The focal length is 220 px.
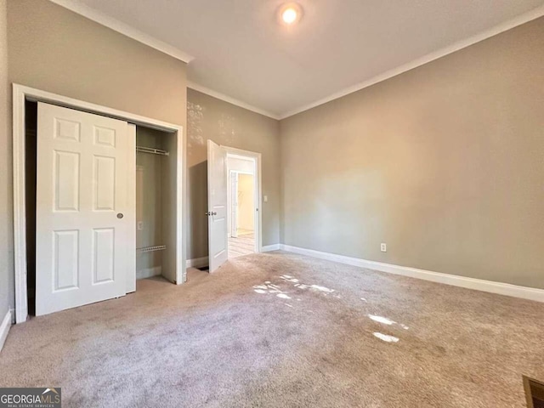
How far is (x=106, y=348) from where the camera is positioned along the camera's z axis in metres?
1.63

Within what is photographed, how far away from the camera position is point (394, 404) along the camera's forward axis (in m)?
1.17

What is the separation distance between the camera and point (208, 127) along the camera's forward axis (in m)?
4.01

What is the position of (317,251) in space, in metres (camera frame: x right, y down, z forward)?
(0.91, 0.94, 4.46)

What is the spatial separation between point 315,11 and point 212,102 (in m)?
2.34

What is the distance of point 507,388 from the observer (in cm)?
127

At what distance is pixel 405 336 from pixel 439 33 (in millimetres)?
3267

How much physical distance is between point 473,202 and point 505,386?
212cm

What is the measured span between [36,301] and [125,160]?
158 centimetres

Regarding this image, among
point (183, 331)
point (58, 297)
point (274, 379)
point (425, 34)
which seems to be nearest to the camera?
point (274, 379)

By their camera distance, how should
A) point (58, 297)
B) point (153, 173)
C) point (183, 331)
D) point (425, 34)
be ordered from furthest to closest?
1. point (153, 173)
2. point (425, 34)
3. point (58, 297)
4. point (183, 331)

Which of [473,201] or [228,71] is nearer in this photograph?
[473,201]

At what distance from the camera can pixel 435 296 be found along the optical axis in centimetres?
254

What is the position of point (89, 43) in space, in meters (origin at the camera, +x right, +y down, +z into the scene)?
(-1.89, -1.66, 2.30)

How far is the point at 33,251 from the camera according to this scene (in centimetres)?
226

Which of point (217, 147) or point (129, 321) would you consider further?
point (217, 147)

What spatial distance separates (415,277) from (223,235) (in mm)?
3048

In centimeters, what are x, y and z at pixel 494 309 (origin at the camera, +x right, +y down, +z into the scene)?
(220, 105, 220)

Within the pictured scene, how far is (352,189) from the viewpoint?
154 inches

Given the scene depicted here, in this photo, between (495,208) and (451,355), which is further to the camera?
(495,208)

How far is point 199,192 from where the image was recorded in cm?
394

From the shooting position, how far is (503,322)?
197 cm

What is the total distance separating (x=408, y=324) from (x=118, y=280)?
3009mm
